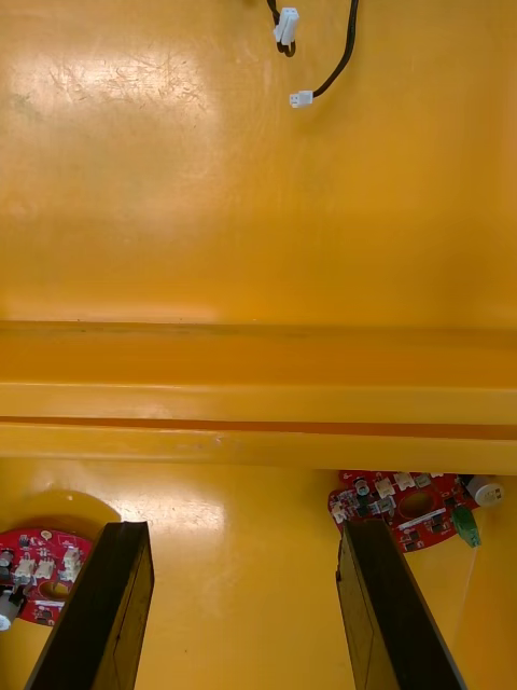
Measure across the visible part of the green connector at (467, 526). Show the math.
Real span ≈ 1.1 cm
Edges: (457, 530), (475, 523)
Span in pixels = √((475 − 457)² + (530 − 523)²) = 19 px
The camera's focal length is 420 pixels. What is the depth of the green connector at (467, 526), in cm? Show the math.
Depth = focal length × real span / span in pixels = 420 × 1.1 / 19 = 24.3 cm
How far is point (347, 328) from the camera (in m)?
0.214
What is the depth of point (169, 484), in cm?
24.2
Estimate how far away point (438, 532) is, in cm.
24.5
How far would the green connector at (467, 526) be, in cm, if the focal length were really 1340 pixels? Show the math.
Depth = focal length × real span / span in pixels = 1340 × 1.1 / 19 = 77.6 cm
